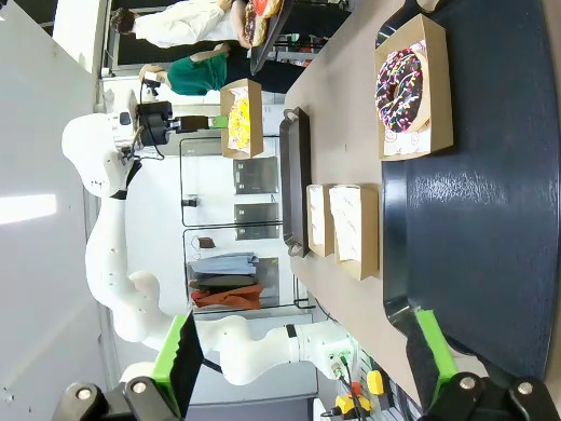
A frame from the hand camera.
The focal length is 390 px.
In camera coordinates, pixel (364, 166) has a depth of 0.62 metres.
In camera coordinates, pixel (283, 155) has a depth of 1.25 metres.
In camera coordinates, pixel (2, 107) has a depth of 2.26 metres.
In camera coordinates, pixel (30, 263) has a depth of 2.66 metres.
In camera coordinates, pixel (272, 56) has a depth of 3.14 metres.
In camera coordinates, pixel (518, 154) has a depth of 0.27 metres.
